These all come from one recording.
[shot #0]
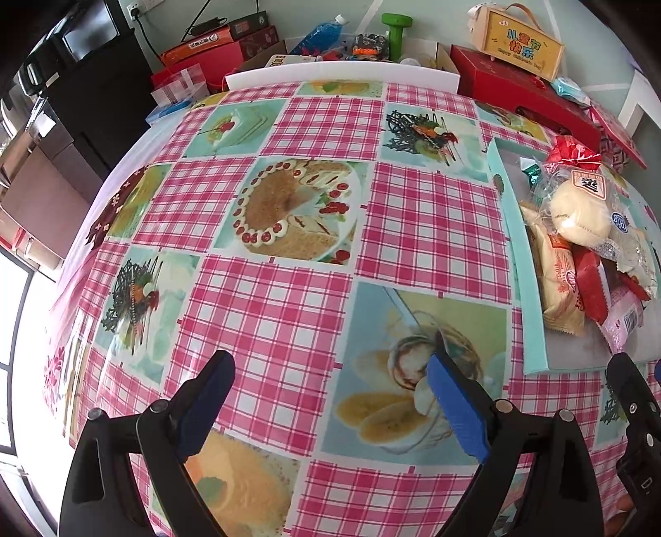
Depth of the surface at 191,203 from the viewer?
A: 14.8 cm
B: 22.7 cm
B
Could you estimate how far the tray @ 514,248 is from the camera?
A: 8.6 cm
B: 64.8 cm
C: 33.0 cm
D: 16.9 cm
D
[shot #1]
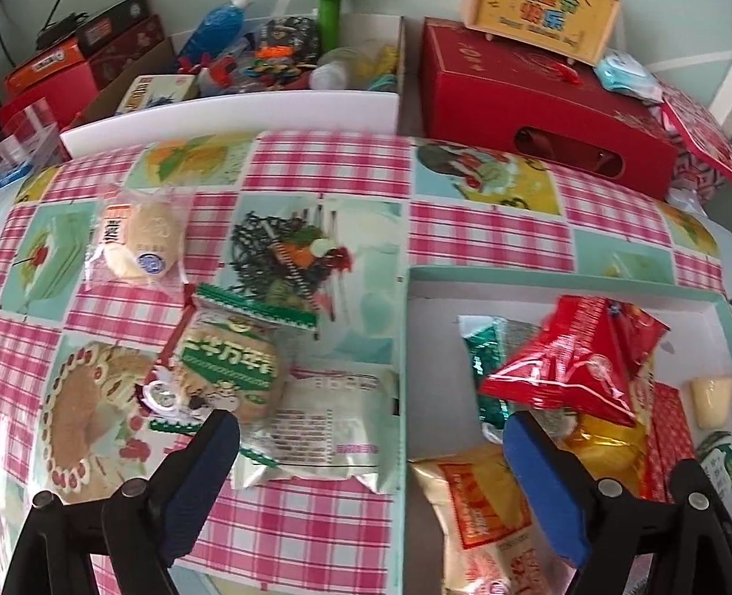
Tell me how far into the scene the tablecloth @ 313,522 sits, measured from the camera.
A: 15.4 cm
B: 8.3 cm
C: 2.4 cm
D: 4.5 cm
A
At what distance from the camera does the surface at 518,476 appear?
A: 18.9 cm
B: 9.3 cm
B
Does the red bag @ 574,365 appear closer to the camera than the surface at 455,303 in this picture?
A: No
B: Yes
B
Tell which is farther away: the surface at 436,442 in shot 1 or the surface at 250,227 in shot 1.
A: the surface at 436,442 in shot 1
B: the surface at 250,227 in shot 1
B
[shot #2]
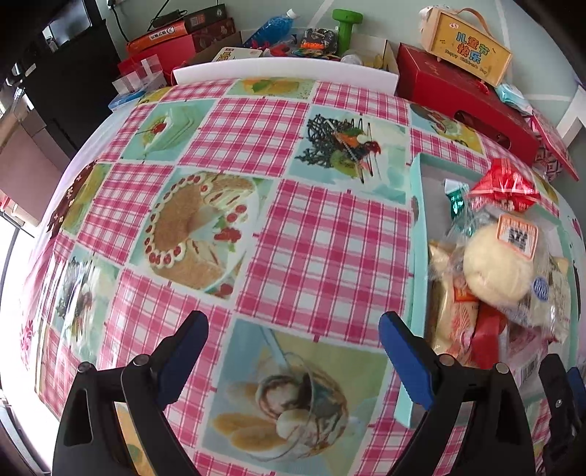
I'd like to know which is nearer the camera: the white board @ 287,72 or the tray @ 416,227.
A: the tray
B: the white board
A
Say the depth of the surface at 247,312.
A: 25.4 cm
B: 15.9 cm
B
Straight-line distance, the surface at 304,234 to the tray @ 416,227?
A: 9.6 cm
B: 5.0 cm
A
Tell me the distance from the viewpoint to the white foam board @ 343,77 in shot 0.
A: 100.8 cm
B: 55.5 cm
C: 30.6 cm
C
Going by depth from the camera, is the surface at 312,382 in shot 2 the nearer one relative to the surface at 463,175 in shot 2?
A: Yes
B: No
A
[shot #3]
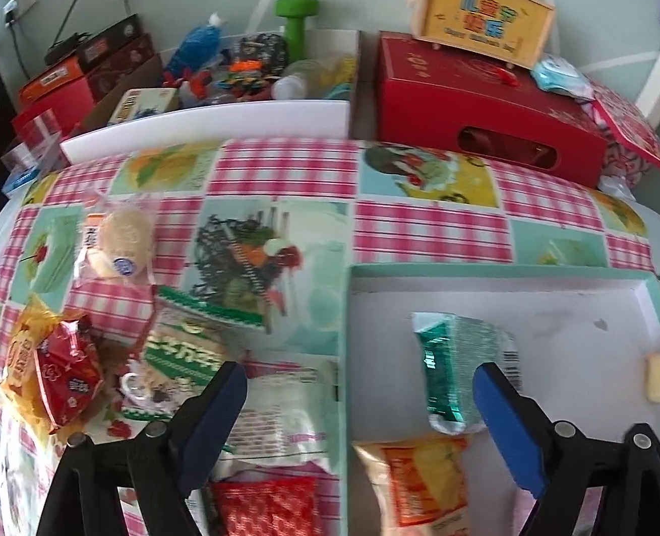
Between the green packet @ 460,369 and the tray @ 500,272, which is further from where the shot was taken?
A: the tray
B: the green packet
A
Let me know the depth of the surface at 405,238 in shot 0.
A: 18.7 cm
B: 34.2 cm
A
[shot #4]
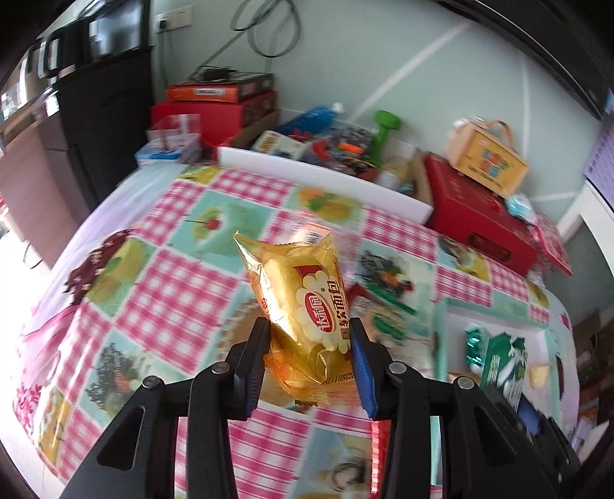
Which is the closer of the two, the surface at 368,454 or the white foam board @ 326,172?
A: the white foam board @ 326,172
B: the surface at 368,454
B
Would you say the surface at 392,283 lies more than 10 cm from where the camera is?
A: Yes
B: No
A
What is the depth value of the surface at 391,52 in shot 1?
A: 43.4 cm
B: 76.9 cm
A
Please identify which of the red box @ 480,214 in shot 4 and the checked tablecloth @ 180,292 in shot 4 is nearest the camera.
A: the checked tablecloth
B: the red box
A
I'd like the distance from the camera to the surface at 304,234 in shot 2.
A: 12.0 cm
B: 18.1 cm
B
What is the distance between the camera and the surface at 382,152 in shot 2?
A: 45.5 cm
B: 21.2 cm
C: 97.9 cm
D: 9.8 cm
B
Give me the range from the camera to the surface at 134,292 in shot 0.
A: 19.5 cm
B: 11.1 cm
A
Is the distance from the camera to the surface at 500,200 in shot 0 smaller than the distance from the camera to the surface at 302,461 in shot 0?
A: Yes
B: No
B
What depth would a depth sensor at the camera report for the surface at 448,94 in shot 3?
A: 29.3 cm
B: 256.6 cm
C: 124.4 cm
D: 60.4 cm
A
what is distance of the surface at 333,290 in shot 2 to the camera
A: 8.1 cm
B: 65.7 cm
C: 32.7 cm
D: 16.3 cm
D
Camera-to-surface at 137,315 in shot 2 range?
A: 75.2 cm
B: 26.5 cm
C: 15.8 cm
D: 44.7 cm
C
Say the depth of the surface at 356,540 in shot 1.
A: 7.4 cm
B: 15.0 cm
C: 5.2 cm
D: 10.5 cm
B
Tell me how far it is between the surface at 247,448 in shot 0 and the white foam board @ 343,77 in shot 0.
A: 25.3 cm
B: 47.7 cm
B
